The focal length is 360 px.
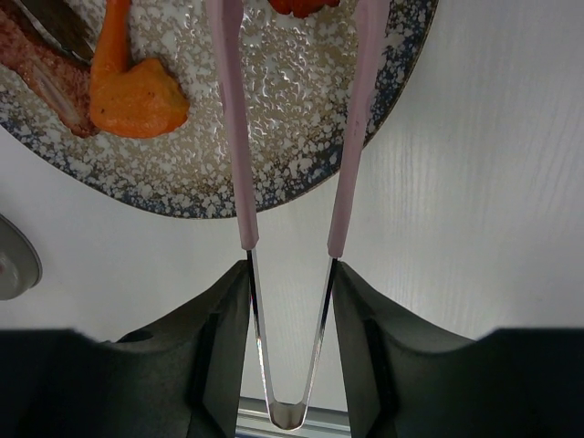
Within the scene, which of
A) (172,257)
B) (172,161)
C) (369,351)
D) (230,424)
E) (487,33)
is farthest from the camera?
(172,257)

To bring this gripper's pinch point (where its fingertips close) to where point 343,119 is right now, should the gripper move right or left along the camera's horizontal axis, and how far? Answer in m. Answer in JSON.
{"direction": "right", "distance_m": 0.026}

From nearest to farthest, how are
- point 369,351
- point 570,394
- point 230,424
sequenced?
1. point 570,394
2. point 369,351
3. point 230,424

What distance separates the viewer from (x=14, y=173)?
0.271m

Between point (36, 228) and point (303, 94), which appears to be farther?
point (36, 228)

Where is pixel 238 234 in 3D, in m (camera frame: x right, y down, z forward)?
(-0.041, 0.009, 0.257)

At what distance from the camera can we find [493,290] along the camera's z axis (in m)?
0.238

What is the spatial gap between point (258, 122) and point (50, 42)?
126 mm

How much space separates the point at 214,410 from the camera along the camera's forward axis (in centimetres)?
8.1

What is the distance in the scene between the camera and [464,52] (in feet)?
0.545

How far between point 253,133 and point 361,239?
3.84 inches

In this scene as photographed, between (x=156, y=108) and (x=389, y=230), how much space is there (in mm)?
154

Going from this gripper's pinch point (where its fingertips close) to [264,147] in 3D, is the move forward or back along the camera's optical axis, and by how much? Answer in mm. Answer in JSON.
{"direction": "forward", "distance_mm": 58}

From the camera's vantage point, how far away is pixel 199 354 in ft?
0.227

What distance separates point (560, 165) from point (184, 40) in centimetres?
20.7

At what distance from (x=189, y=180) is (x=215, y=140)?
1.35 inches

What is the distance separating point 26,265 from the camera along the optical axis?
0.318 metres

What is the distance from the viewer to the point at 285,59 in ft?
0.587

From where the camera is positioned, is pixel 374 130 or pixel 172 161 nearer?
pixel 374 130

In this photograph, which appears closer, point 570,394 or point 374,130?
point 570,394

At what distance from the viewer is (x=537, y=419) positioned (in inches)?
1.20

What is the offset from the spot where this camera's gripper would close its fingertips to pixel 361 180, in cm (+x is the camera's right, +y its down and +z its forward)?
(4.1, -4.5, 6.4)

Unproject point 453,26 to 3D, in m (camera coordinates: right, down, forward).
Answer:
(0.072, -0.090, 0.162)

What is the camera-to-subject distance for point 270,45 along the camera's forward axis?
177mm

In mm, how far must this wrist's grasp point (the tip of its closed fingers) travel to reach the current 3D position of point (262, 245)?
111

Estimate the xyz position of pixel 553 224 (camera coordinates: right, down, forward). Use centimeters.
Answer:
(14.8, 0.1, 20.3)

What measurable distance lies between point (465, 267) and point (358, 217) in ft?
0.258
